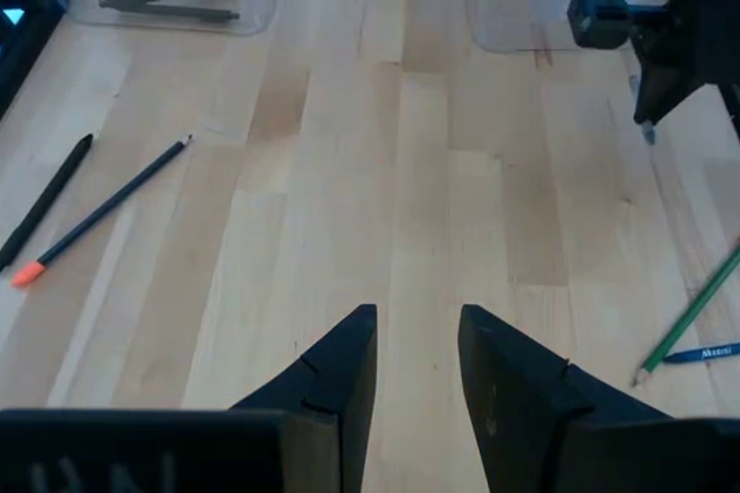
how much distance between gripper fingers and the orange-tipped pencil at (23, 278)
I'd put it at 373 millimetres.
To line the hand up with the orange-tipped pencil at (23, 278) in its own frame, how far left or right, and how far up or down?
The gripper should go 290 millimetres left and 83 millimetres down.
